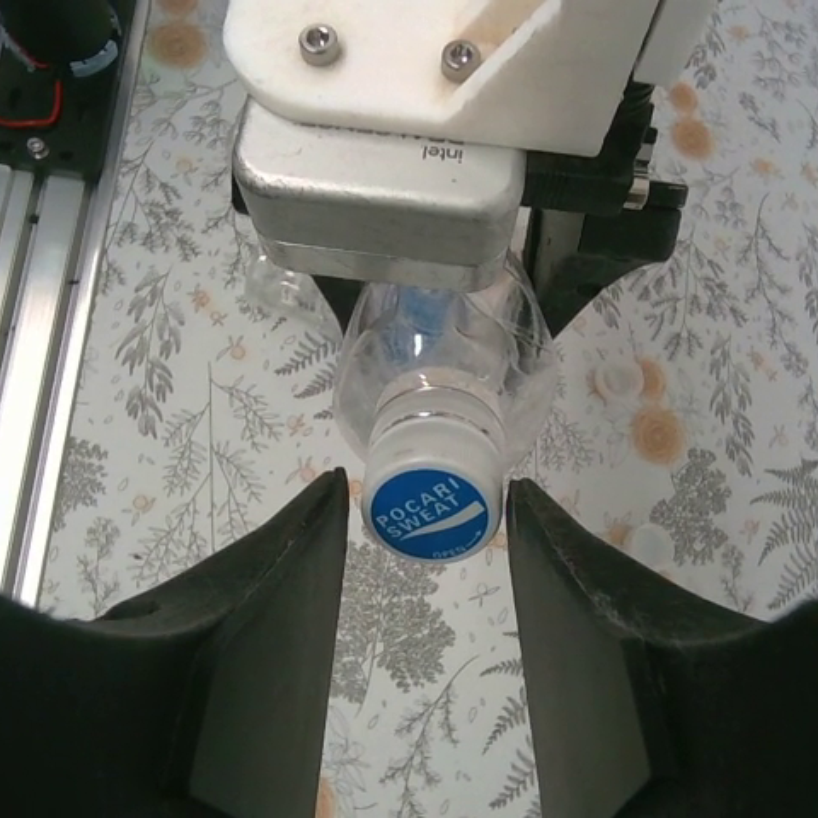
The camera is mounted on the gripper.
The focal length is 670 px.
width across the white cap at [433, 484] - 29 millimetres
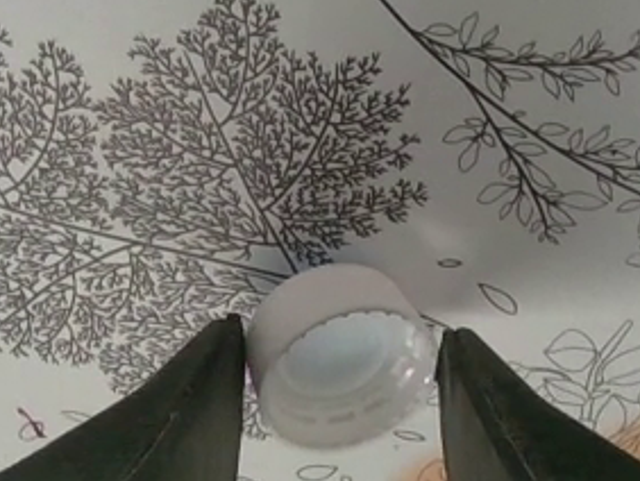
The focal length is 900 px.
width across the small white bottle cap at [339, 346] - 29 millimetres
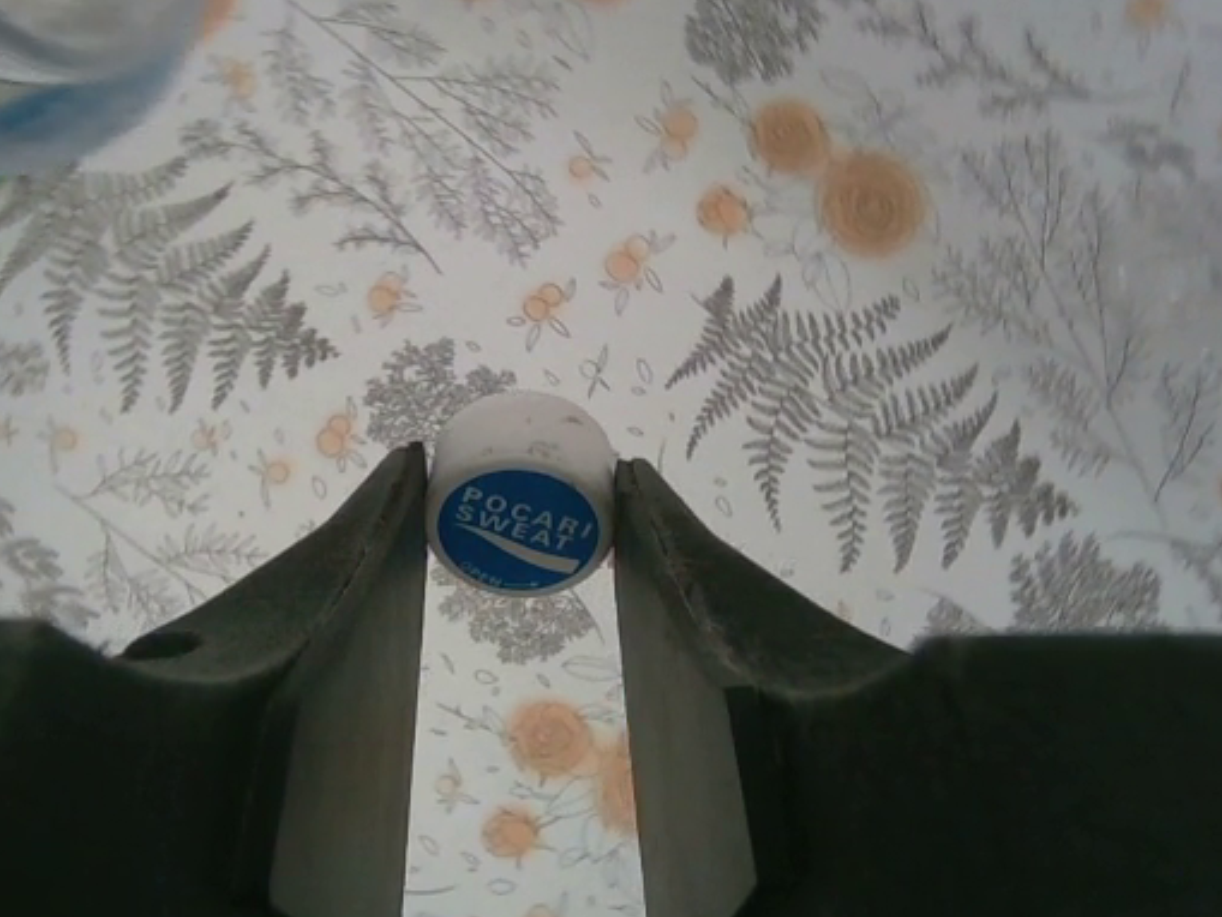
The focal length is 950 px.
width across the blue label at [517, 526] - 24 millimetres
